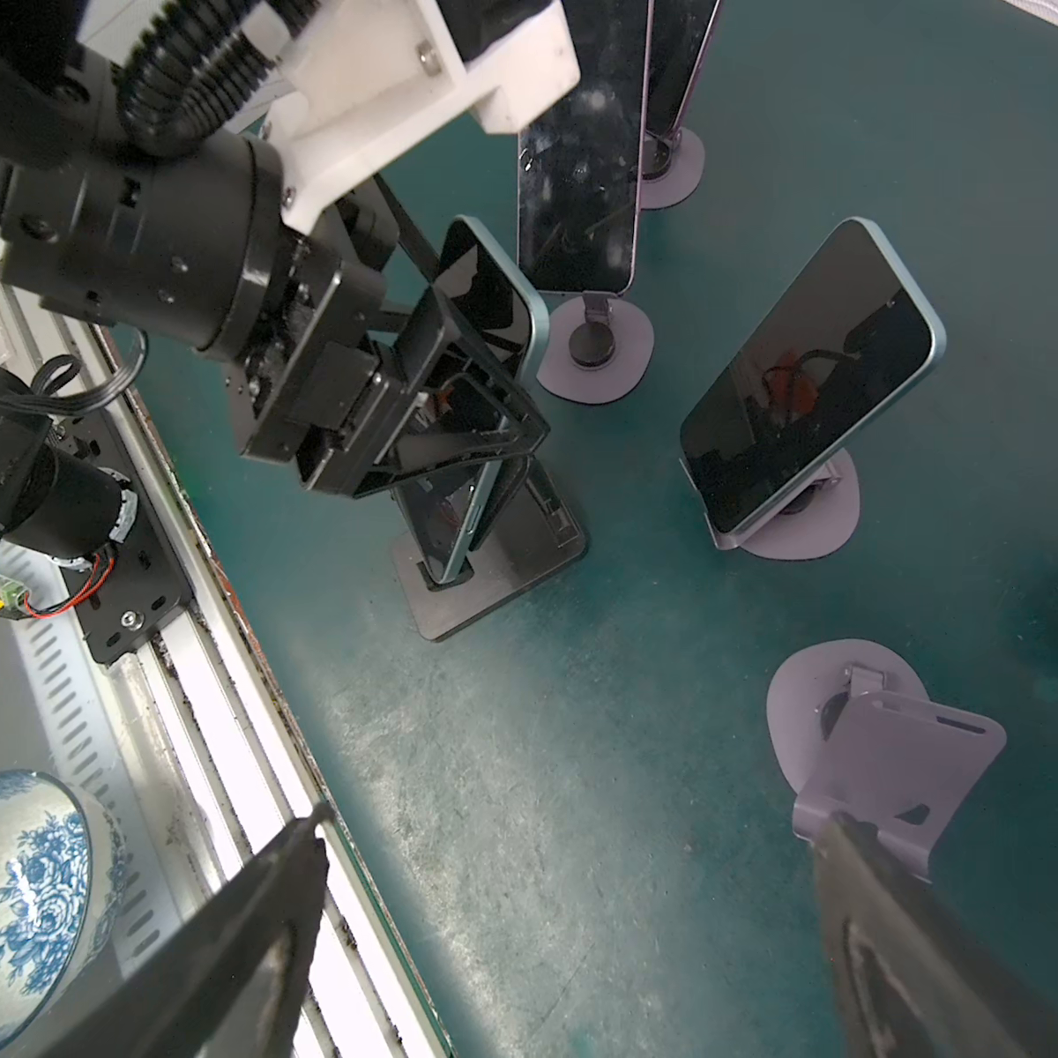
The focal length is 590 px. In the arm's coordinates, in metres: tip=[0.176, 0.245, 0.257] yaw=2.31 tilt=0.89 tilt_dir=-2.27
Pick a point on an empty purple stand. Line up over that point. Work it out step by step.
Empty purple stand: at (892, 750)
Going straight down, the gripper lands at: (640, 806)
Error right in the picture ≈ 0.107 m
Error up in the picture ≈ 0.020 m
Picture right, in the arm's axes = (cos(yaw), sin(yaw)) = (cos(2.31), sin(2.31)) = (-0.674, 0.739)
Picture up, in the arm's axes = (-sin(yaw), cos(yaw)) = (-0.739, -0.674)
Move = error right × picture right + error up × picture up = 0.107 × (-0.674, 0.739) + 0.020 × (-0.739, -0.674) = (-0.087, 0.066) m
New position = tip + move = (0.176, 0.245) + (-0.087, 0.066) = (0.089, 0.311) m
Length of the move = √((-0.087)² + 0.066²) = 0.109 m
Already lined up (within 0.02 m)? 0.109 ≥ 0.02, so no
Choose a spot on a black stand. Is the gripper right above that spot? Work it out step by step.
Black stand: at (504, 571)
Going straight down, the gripper lands at: (640, 806)
Error right in the picture ≈ -0.074 m
Error up in the picture ≈ 0.123 m
Picture right, in the arm's axes = (cos(yaw), sin(yaw)) = (cos(2.31), sin(2.31)) = (-0.674, 0.739)
Picture up, in the arm's axes = (-sin(yaw), cos(yaw)) = (-0.739, -0.674)
Move = error right × picture right + error up × picture up = -0.074 × (-0.674, 0.739) + 0.123 × (-0.739, -0.674) = (-0.041, -0.138) m
New position = tip + move = (0.176, 0.245) + (-0.041, -0.138) = (0.135, 0.107) m
Length of the move = √((-0.041)² + (-0.138)²) = 0.144 m
Lined up (within 0.02 m)? 0.144 ≥ 0.02, so no
